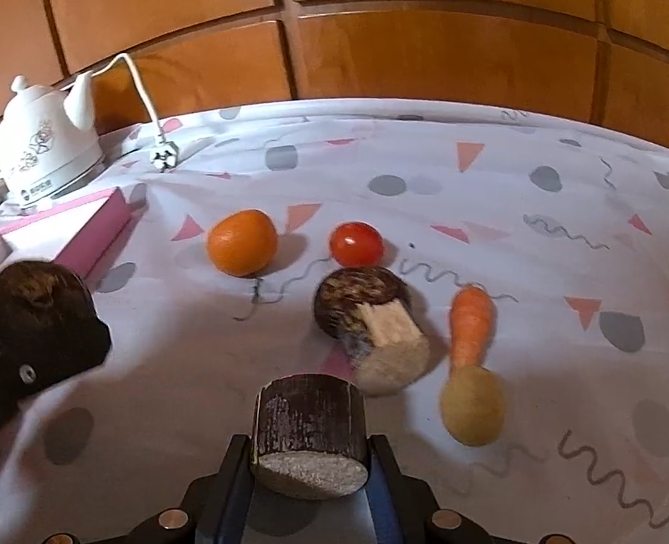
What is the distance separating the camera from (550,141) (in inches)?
14.61

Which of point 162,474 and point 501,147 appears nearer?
point 162,474

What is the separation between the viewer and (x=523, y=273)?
20.7 centimetres

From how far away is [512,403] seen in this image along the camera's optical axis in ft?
0.46

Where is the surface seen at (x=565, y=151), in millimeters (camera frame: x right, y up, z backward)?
(207, 118, -296)

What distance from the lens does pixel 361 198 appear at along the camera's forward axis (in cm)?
28.8

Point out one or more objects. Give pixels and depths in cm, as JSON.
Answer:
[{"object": "tabletop", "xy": [601, 254], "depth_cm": 22.1}]

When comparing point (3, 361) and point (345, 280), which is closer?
point (3, 361)

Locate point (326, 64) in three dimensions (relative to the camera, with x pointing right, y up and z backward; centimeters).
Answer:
(-0.6, 26.2, -43.9)

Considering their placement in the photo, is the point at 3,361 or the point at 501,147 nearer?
the point at 3,361

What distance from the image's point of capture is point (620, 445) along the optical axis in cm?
11.5

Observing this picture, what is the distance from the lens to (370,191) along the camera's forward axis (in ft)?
0.97

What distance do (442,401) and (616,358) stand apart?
0.10 meters

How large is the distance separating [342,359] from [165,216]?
0.20 meters

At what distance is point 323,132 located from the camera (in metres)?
0.41

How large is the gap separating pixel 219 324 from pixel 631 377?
20.6 cm

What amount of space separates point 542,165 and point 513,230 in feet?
0.34

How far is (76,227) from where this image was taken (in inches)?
11.96
